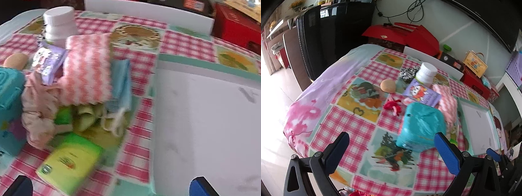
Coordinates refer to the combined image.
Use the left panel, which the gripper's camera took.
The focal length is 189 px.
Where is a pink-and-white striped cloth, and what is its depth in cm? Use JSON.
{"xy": [89, 68], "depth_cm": 22.5}
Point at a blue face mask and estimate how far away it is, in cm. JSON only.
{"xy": [122, 86], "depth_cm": 24.8}
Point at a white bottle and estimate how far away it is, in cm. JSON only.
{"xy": [60, 23], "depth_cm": 26.3}
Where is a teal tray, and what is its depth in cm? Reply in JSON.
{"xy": [229, 120], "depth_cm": 23.9}
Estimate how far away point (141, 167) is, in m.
0.208
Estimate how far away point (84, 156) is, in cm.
19.3
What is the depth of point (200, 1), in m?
0.416
